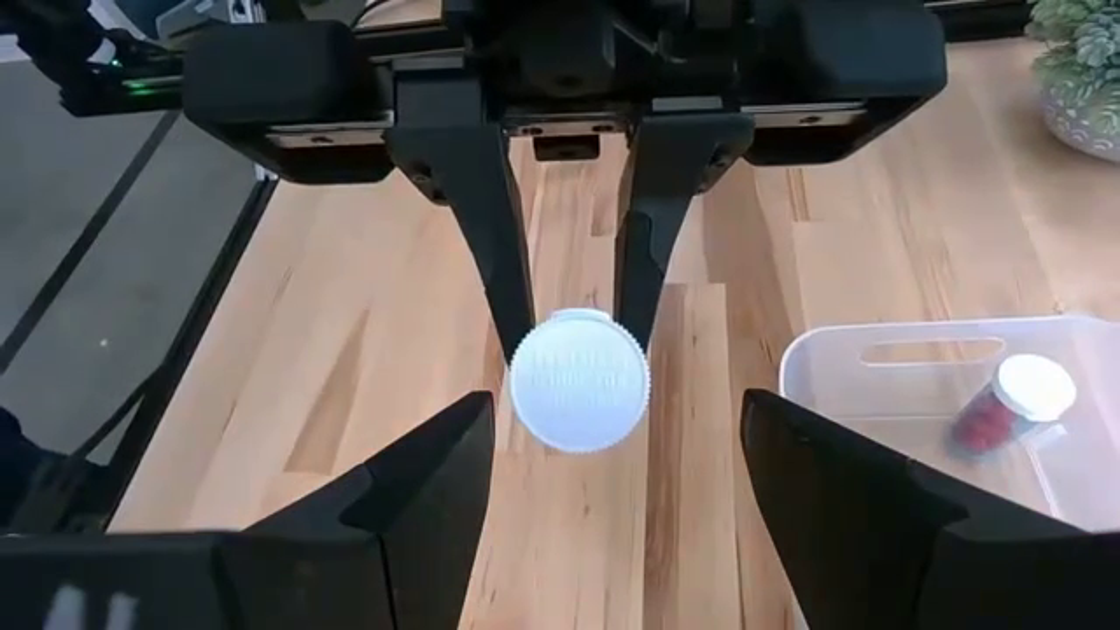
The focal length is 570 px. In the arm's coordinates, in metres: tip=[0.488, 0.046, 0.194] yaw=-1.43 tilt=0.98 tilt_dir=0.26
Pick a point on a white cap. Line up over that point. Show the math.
White cap: pixel (578, 380)
Going straight down, the gripper lands at: (626, 410)
Offset right in the image ≈ -0.008 m
Offset up in the image ≈ 0.002 m
Image right, in the arm's axes = (cos(yaw), sin(yaw)) = (cos(-1.43), sin(-1.43)) = (0.140, -0.990)
Image up, in the arm's axes = (-sin(yaw), cos(yaw)) = (0.990, 0.140)
Move = offset right × image right + offset up × image up = -0.008 × (0.140, -0.990) + 0.002 × (0.990, 0.140) = (0.001, 0.008) m
Goal = tip + move = (0.488, 0.046) + (0.001, 0.008) = (0.489, 0.054) m
Length of the move = √(0.001² + 0.008²) = 0.008 m
Already lined up (within 0.02 m)? 0.008 < 0.02, so yes
